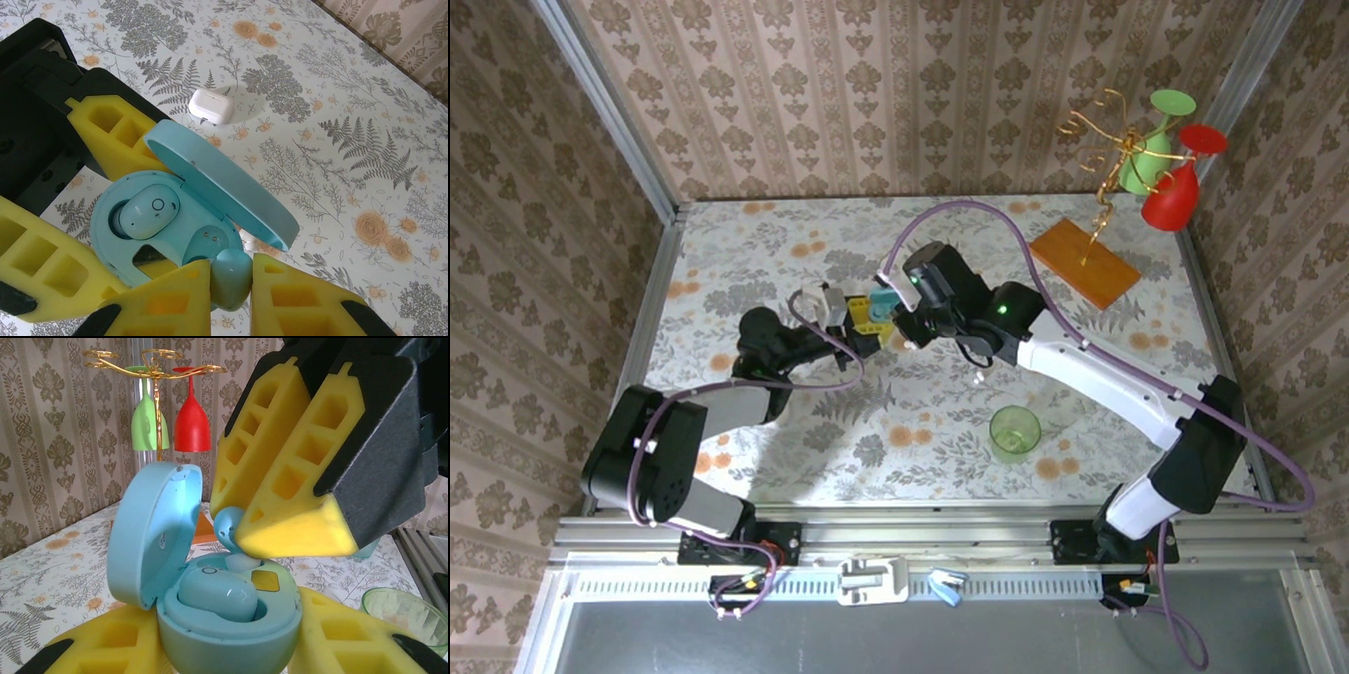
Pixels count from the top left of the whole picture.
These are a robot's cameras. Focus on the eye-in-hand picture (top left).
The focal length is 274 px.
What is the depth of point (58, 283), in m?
0.086
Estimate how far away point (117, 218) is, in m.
0.094
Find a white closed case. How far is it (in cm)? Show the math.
Position in the image: (210, 105)
Edges: (191, 98), (231, 115)
Size in the image = sqrt((231 - 191)^2 + (115 - 98)^2) = 43 px
Actual size: about 6.0 cm
Distance = focal length * actual size / size in the image = 274 * 6.0 / 43 = 38.2 cm
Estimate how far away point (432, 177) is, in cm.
40.0
